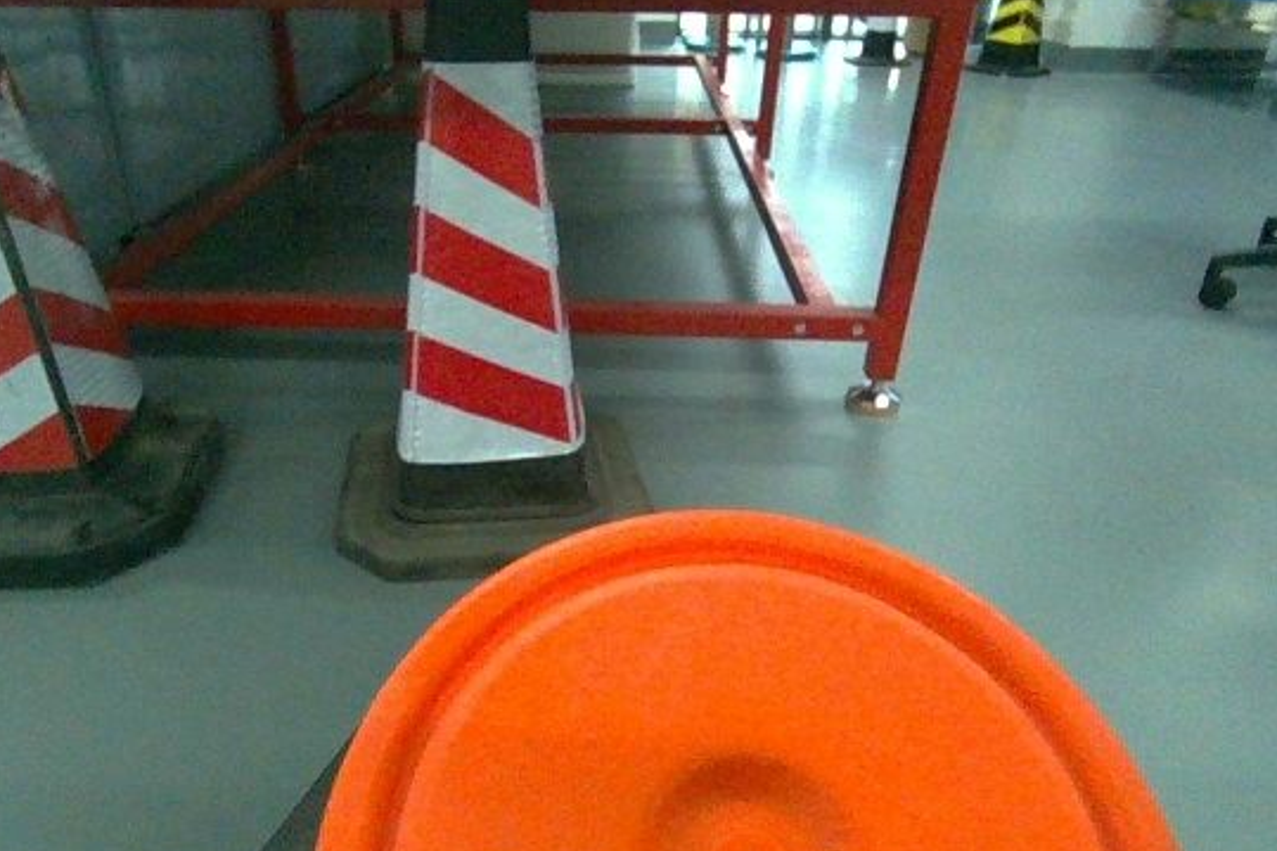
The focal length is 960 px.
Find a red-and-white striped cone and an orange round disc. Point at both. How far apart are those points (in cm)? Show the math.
Red-and-white striped cone: pixel (486, 271), depth: about 98.4 cm
Orange round disc: pixel (749, 795), depth: about 6.9 cm
Difference across the image: about 26.7 cm
Depth difference = 98.4 - 6.9 = 91.5 cm
Total distance = sqrt(difference across the image^2 + depth difference^2) = sqrt(26.7^2 + 91.5^2) = 95.3 cm
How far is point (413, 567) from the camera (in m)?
1.036
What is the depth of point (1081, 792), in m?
0.064
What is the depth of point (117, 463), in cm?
110.2
